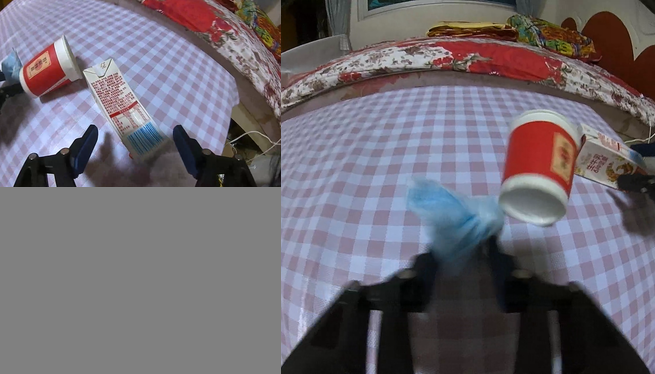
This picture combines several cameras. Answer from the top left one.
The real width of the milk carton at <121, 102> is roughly 1.4 in.
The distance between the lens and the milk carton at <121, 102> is 4.5 in.
